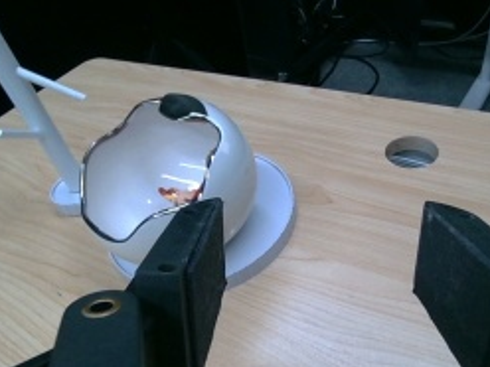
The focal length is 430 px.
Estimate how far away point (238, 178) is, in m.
0.292
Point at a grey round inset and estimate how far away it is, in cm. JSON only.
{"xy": [409, 150], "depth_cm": 43.7}
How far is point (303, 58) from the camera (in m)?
1.693
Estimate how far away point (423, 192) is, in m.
0.372
